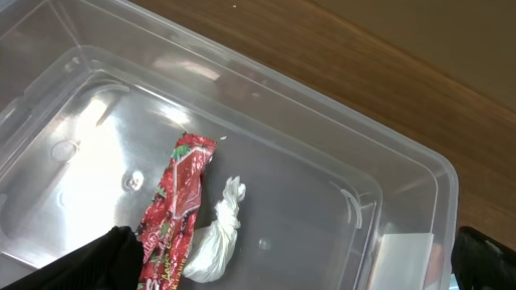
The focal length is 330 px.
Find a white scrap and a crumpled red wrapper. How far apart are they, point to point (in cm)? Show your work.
White scrap: pixel (217, 239), depth ≈ 24.3 cm
Crumpled red wrapper: pixel (172, 214), depth ≈ 24.4 cm
Difference across the image ≈ 3.9 cm
Depth difference = 24.4 − 24.3 = 0.1 cm
Distance = √(difference across the image² + depth difference²) = √(3.9² + 0.1²) = 3.9 cm
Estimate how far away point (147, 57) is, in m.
0.270
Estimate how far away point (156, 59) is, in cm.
26.6
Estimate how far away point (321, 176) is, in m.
0.311
